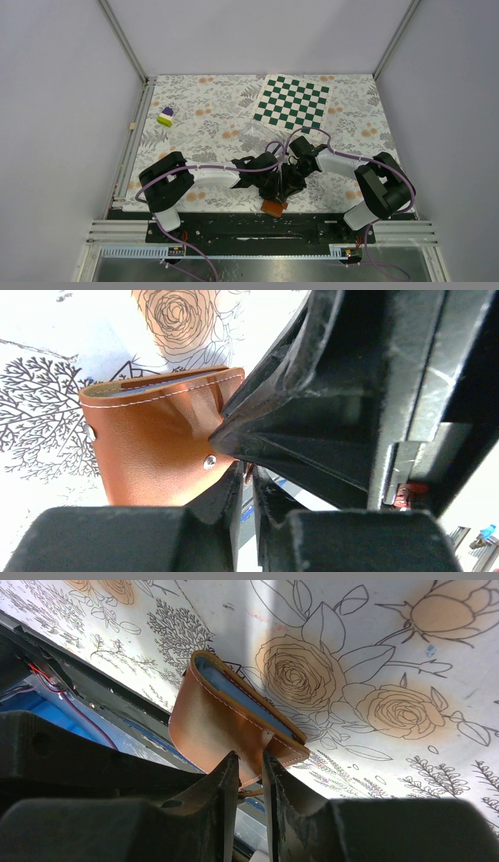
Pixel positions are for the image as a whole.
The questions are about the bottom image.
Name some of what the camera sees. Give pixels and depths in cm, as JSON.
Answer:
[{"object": "flower-printed bench", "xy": [382, 632], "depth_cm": 7.5}, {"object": "folded brown leather card holder", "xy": [214, 724], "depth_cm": 14.5}]

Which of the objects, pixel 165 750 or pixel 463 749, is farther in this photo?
pixel 165 750

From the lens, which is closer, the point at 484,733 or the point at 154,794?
the point at 484,733

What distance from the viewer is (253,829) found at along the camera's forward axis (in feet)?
1.282

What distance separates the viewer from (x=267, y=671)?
4.53 inches

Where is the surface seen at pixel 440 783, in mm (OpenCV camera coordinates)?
(79, 25, 106)

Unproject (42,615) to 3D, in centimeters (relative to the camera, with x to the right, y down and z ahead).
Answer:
(-18.7, -9.7, 22.5)

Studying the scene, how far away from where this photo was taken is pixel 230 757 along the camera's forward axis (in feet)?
0.436

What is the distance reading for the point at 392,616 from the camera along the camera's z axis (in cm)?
7.0

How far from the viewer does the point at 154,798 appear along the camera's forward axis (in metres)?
0.113

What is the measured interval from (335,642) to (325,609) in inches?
0.46

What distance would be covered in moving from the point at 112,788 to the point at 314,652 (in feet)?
0.305

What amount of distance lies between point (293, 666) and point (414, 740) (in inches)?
2.15

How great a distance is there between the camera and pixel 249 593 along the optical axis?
0.090 meters

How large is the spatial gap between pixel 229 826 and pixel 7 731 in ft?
0.254

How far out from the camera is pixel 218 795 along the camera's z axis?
0.085 meters

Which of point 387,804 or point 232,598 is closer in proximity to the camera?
point 387,804

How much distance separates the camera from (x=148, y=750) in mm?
381
